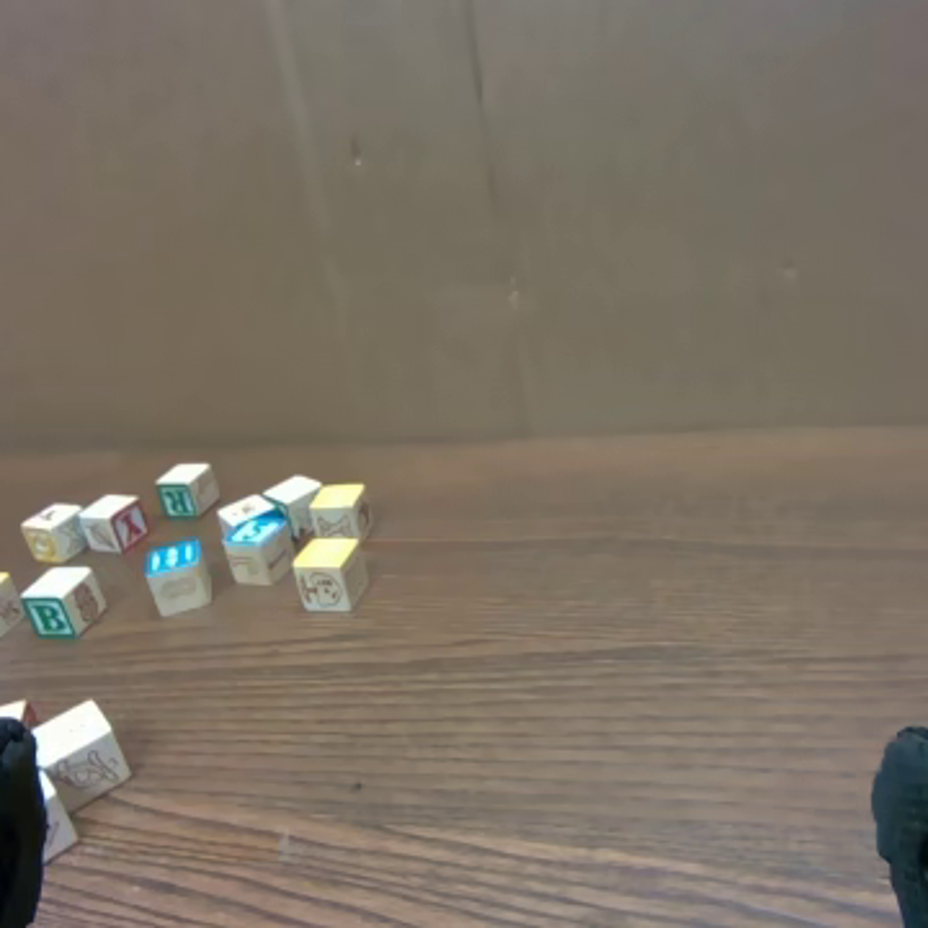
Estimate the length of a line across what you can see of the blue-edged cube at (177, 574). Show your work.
Real size: about 4.0 cm
Endpoints: (168, 545), (189, 608)
Apparent size = sqrt((189 - 168)^2 + (608 - 545)^2) = 66 px
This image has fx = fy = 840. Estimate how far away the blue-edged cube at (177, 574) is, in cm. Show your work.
Depth = focal length * real size / apparent size = 840 * 4.0 / 66 = 50.9 cm
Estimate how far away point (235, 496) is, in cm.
64.7
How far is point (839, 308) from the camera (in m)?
0.568
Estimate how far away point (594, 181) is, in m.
0.576
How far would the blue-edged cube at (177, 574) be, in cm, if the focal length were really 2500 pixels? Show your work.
Depth = focal length * real size / apparent size = 2500 * 4.0 / 66 = 151.5 cm
